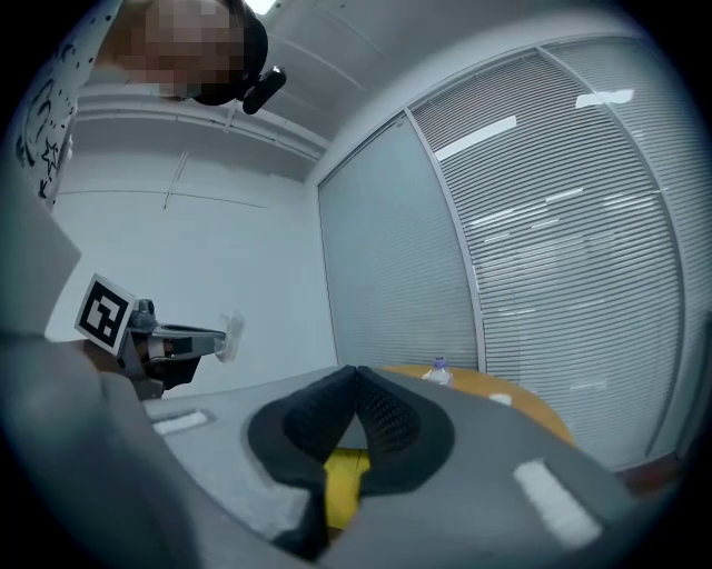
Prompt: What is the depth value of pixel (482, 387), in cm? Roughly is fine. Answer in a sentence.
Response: Pixel (482, 387) is at a depth of 47 cm.

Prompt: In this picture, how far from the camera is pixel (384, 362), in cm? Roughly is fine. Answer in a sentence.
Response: Pixel (384, 362) has a depth from the camera of 105 cm.

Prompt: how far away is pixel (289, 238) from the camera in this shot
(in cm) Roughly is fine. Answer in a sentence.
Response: From the viewpoint of this photo, pixel (289, 238) is 155 cm away.

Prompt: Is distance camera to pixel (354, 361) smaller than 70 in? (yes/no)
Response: yes

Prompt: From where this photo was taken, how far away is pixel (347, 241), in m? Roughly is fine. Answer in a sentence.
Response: Pixel (347, 241) sits 1.31 m from the camera.

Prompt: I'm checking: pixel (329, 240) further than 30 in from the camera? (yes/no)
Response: yes

